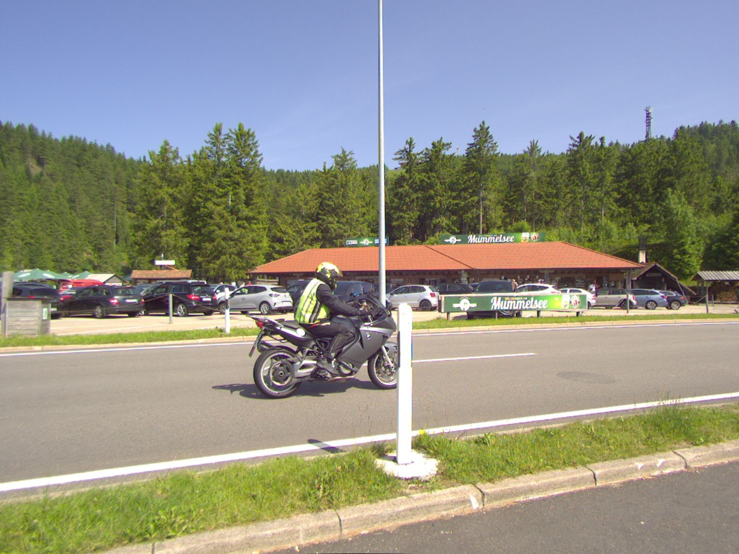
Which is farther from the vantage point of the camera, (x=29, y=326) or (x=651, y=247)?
(x=651, y=247)

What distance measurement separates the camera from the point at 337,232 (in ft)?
252

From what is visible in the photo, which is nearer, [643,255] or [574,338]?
[574,338]

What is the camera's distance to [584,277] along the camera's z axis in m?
47.5

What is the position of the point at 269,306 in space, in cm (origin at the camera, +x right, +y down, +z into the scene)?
(-124, 35, 560)

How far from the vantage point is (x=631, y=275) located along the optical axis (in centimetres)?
4525

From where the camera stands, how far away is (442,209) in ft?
263

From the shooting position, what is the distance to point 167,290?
53.3 feet

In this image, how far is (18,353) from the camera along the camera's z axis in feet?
27.2

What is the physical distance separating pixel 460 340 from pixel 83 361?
7291mm

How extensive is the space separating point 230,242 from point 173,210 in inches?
375

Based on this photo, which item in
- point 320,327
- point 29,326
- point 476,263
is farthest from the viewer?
point 476,263

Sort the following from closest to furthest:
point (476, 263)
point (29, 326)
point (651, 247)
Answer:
point (29, 326) < point (476, 263) < point (651, 247)

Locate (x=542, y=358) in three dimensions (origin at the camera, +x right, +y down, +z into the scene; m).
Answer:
(3.08, 1.40, 8.17)

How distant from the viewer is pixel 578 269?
151 ft

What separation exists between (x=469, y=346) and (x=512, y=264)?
3713 cm

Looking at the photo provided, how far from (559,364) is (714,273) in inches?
1776

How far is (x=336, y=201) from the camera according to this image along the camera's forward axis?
72.1 m

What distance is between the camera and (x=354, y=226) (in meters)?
73.8

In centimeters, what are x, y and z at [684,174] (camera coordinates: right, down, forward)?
(5340, -1665, 7842)

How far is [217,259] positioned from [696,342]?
4720 cm

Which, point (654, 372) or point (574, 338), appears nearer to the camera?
point (654, 372)

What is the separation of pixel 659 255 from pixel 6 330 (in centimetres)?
5424
